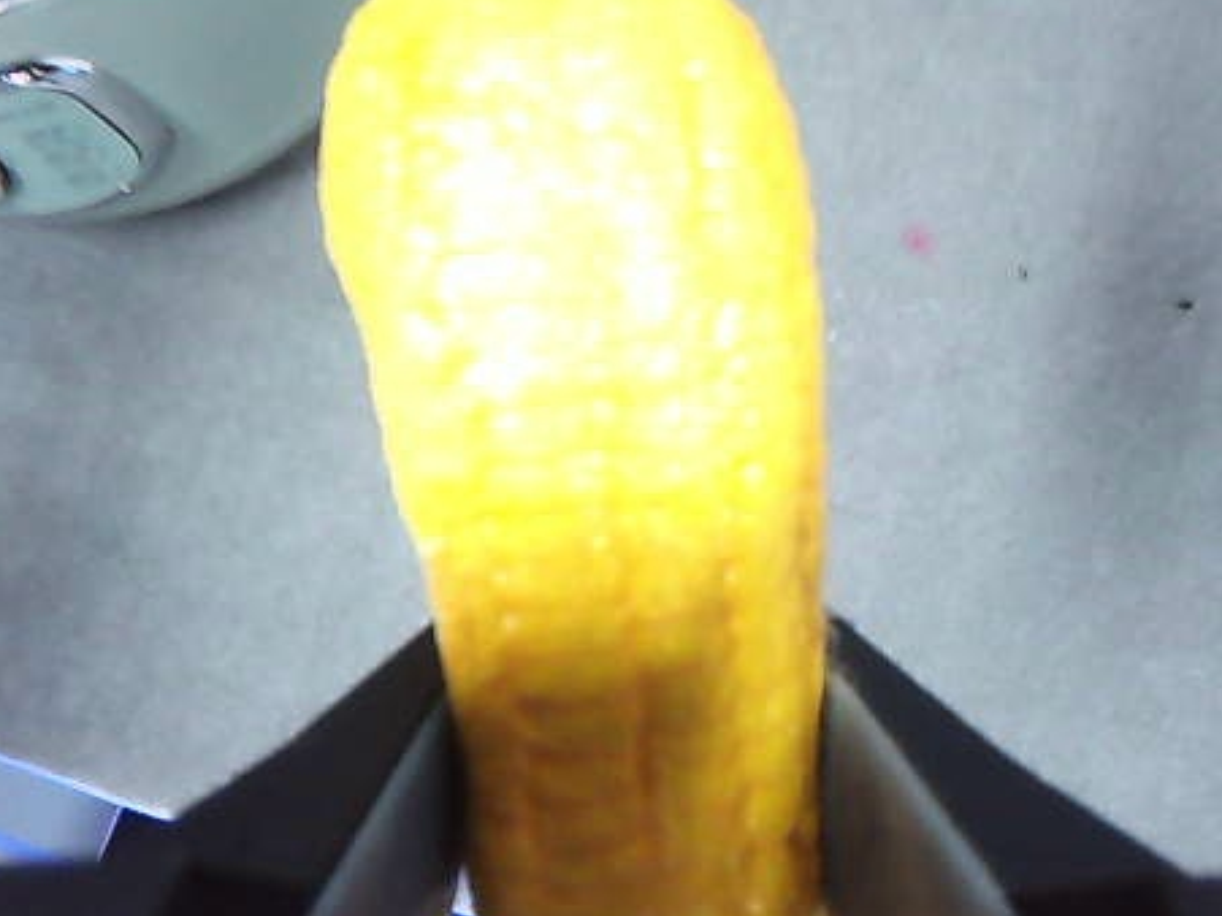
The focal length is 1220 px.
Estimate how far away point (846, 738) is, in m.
0.110
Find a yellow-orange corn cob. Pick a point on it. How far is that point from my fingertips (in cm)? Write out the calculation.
Where the fingertips would meet: at (657, 638), depth ≈ 13.4 cm
Yellow-orange corn cob: at (567, 215), depth ≈ 9.2 cm
Forward = object depth - fingertip depth = 9.2 - 13.4 = -4.2 cm
Right of the fingertips ≈ -0.7 cm
Down from the fingertips ≈ -4.0 cm
Total distance = √(forward² + right² + down²) = √((-4.2)² + (-0.7)² + (-4.0)²) = 5.8 cm
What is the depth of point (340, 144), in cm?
9.6
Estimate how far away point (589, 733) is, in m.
0.099
